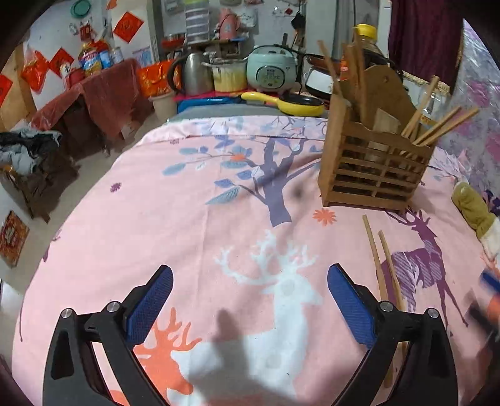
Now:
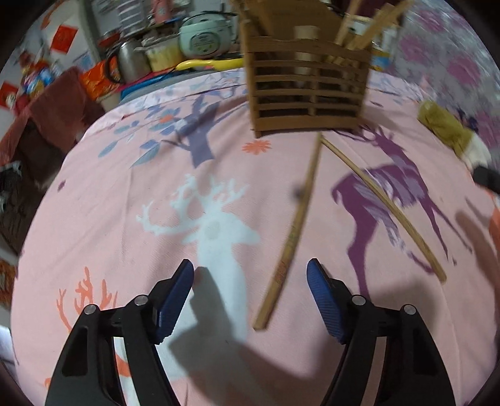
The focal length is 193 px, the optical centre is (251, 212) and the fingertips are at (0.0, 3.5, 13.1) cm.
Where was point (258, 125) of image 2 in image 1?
[329, 197]
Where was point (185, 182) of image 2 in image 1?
[266, 238]
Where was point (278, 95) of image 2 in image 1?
[353, 176]
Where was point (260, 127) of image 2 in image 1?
[330, 199]
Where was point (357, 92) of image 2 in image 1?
[412, 182]
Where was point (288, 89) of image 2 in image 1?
[362, 172]
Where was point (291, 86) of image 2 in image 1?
[364, 171]
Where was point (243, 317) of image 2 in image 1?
[303, 358]
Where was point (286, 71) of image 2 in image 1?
[365, 157]
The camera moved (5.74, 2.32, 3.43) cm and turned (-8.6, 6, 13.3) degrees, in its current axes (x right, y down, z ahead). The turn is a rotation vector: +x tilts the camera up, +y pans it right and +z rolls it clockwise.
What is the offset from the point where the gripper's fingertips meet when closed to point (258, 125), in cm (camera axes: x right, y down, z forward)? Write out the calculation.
Same point in image 1: (329, 197)
Lens distortion: too large to triangulate
Estimated depth ~ 20.2 cm
Right of the camera ~ 0.9 cm
Down from the camera ~ -9.9 cm
From the fingertips = (right, down, depth) - fingertips = (0.9, -9.9, 20.2) - (0.0, 3.5, 13.1) = (0.9, -13.4, 7.1) cm
If I closed now, would that point be between the fingertips? no
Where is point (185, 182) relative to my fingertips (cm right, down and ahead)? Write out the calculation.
Same point in image 1: (266, 238)
Lens distortion: small
Without the rotation = (266, 238) rotated by (8.6, -6, -13.3) degrees = (248, 207)
Shift in x = 248 - 185 = 63 px
Pixels from centre = 248 - 251 = -3 px
Depth = (focal length * move right - pixels from centre * move ahead) / shift = (193 * 5.74 - (-3) * 3.43) / 63 = (1107.82 - (-10.29)) / 63 = 1118.11 / 63 = 17.7 cm
Right of the camera ~ -6.4 cm
Down from the camera ~ -2.9 cm
From the fingertips = (right, down, depth) - fingertips = (-6.4, -2.9, 17.7) - (0.0, 3.5, 13.1) = (-6.4, -6.4, 4.6) cm
If I closed now, would that point be between the fingertips? no
